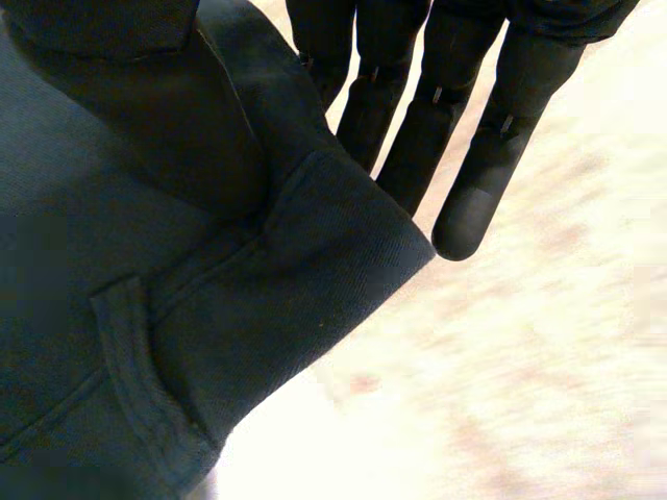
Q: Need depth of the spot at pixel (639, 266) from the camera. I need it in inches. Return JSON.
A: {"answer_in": 17.2}
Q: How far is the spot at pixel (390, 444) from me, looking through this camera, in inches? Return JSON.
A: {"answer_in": 21.4}
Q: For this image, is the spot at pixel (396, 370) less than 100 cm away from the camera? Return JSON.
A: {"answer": true}
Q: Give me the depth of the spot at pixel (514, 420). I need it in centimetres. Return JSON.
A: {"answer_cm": 47.9}
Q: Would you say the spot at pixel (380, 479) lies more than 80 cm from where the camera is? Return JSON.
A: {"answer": false}
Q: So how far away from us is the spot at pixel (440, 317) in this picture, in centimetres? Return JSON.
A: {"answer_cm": 53.1}
